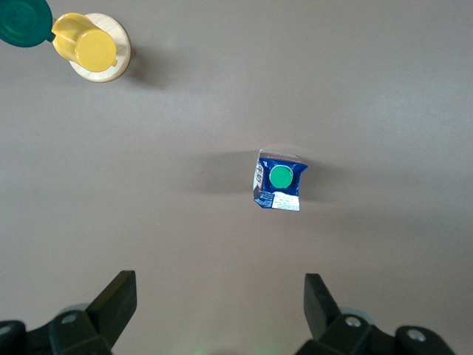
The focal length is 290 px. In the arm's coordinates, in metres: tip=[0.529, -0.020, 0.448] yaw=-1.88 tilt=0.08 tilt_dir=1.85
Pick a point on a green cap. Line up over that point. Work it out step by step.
Green cap: at (281, 174)
Where the gripper would land: (248, 181)
Offset right in the image ≈ 0.054 m
Offset up in the image ≈ 0.037 m
Image right, in the arm's axes = (cos(yaw), sin(yaw)) = (cos(-1.88), sin(-1.88)) = (-0.304, -0.953)
Image up, in the arm's axes = (-sin(yaw), cos(yaw)) = (0.953, -0.304)
Move = offset right * image right + offset up * image up = 0.054 * (-0.304, -0.953) + 0.037 * (0.953, -0.304) = (0.019, -0.063) m
New position = tip + move = (0.529, -0.020) + (0.019, -0.063) = (0.548, -0.083) m
Length of the move = sqrt(0.019^2 + (-0.063)^2) = 0.066 m
Already lined up (within 0.02 m)? 0.066 >= 0.02, so no
